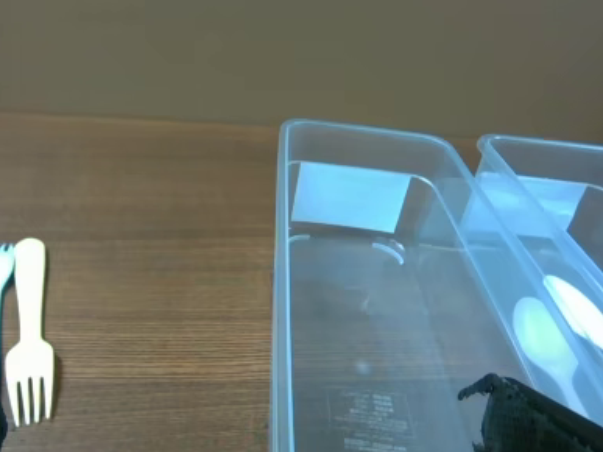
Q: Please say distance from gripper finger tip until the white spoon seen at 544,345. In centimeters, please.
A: 26.6 cm.
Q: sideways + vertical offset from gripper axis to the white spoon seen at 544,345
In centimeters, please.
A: Right by 17.5 cm / down by 12.0 cm.
